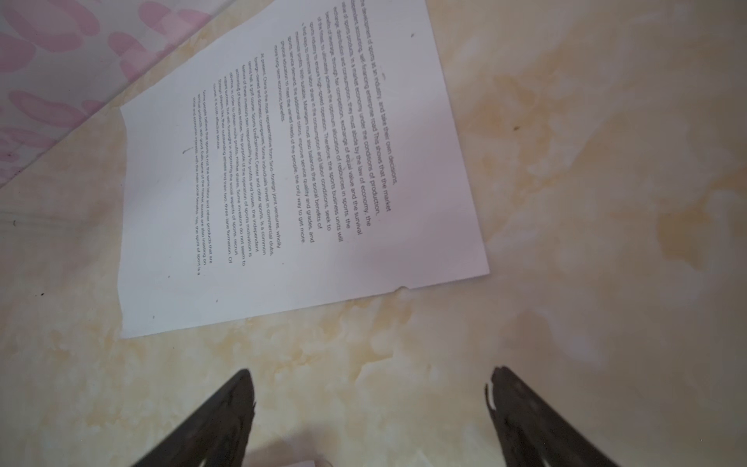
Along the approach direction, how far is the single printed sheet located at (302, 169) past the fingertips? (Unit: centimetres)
11 centimetres
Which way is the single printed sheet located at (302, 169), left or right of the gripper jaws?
left
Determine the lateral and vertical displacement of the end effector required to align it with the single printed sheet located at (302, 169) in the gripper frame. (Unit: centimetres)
left by 4 centimetres, up by 5 centimetres
